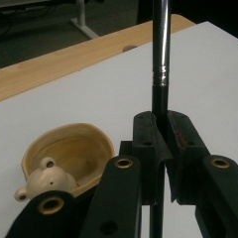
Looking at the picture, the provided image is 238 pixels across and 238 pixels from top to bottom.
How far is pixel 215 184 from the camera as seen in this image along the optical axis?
61 mm

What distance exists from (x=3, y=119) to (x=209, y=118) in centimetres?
30.5

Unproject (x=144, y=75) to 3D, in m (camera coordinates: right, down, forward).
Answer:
(0.047, -0.079, 0.392)

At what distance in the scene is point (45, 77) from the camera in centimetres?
40.0

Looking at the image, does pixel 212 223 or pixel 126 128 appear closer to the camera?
pixel 212 223

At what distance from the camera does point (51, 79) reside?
0.397 m

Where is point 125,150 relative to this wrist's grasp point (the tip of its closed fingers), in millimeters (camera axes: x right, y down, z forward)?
(-17, 5, -24)

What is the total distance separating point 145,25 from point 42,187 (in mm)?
510

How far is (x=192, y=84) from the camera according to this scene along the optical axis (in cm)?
38.6

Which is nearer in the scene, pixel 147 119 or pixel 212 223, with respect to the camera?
pixel 212 223

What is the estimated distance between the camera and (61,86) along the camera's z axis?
0.358 metres

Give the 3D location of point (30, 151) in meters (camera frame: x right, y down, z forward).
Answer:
(-0.076, 0.028, 0.193)

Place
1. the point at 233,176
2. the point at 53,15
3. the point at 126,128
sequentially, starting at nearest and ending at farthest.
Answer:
the point at 233,176, the point at 126,128, the point at 53,15

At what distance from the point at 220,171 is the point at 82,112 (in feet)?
0.901

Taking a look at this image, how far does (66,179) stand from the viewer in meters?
0.160

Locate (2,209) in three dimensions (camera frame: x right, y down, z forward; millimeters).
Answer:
(-121, 95, 234)

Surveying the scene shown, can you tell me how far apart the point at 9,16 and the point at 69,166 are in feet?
6.544

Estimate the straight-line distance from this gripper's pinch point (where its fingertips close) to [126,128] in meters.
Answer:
0.201

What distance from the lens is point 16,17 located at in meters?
1.833

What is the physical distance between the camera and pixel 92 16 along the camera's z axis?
1.956 meters

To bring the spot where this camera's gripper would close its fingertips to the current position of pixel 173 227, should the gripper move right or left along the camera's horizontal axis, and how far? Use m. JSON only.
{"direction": "right", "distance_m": 0.041}

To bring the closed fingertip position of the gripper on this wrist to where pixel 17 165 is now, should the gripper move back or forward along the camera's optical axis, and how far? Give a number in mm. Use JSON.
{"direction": "forward", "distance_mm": 155}

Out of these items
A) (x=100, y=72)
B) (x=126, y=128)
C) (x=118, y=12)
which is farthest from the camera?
(x=118, y=12)

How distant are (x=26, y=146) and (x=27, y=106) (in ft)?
0.227

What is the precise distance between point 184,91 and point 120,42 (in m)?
0.208

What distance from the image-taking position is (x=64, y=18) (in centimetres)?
189.9

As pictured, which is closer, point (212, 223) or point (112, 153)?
point (212, 223)
